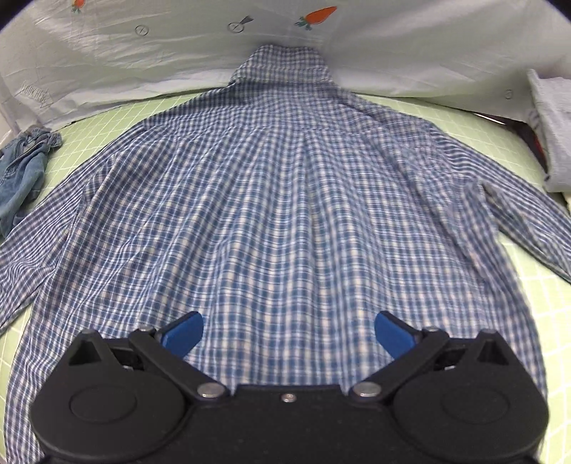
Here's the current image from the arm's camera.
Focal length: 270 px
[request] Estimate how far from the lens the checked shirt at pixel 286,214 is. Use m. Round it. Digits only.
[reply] 0.25
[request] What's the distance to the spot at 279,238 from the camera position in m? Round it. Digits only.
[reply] 0.23
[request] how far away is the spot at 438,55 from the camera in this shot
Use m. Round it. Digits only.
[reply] 0.33
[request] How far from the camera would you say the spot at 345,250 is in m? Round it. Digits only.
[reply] 0.22
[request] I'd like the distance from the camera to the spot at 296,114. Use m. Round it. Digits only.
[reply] 0.35
